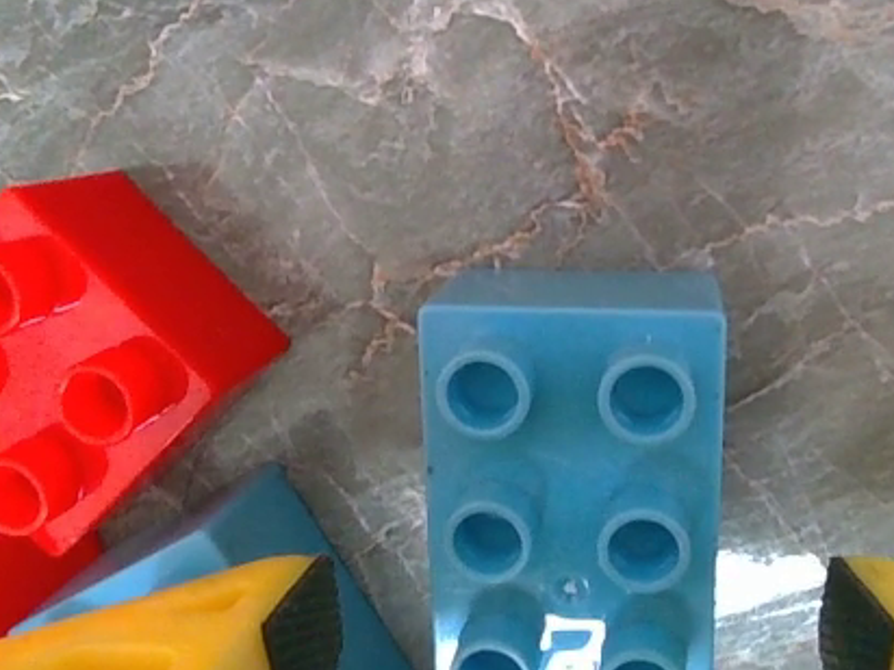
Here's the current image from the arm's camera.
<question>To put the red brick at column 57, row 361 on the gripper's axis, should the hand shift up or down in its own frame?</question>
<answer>Up.</answer>
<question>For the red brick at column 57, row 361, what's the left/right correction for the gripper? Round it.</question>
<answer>6 cm left.</answer>
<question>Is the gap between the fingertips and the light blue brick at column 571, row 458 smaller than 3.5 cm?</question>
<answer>Yes.</answer>
